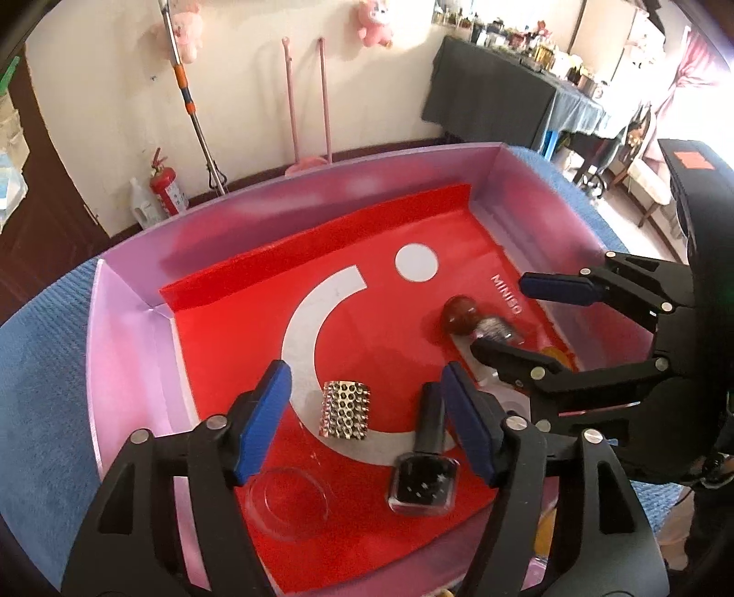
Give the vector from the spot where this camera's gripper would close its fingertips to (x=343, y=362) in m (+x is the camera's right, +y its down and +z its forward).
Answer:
(-0.013, 0.007, 0.038)

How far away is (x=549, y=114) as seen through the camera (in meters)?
0.72

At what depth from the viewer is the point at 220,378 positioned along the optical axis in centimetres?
15.5

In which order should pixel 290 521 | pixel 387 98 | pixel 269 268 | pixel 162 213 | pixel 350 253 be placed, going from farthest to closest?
pixel 387 98 > pixel 162 213 > pixel 350 253 > pixel 269 268 > pixel 290 521

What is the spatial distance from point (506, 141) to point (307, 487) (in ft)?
4.22

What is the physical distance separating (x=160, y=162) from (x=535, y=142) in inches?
59.81

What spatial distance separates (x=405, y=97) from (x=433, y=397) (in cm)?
148.9

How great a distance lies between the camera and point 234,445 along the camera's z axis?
6.5cm

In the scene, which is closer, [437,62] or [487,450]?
[487,450]

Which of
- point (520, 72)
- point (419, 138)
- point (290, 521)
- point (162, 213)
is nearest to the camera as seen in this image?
point (290, 521)

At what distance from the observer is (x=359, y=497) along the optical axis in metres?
0.13

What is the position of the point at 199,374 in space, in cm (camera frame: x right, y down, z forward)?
(-10.5, 5.1, 15.4)

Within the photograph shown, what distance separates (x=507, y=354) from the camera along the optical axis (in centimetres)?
12.9

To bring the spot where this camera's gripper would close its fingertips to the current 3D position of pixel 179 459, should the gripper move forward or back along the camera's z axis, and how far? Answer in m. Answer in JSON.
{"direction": "back", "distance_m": 0.074}

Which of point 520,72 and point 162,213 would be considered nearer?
point 520,72

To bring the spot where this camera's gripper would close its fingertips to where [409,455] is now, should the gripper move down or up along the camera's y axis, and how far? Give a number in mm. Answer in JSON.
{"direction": "down", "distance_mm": 48}

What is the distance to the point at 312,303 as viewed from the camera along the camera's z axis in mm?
185

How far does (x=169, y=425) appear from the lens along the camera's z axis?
0.13 m

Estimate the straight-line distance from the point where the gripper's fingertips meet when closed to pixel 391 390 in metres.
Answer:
0.04

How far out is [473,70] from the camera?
35.30 inches

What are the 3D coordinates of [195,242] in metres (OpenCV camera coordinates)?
(-0.104, -0.031, 0.149)

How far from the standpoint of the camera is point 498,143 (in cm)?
19.6

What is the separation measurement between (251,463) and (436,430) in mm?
102

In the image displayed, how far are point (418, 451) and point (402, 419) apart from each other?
0.03m

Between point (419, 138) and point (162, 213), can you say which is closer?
point (162, 213)

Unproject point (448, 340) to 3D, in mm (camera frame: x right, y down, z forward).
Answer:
(55, 31, 180)

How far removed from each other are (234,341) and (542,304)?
0.23 meters
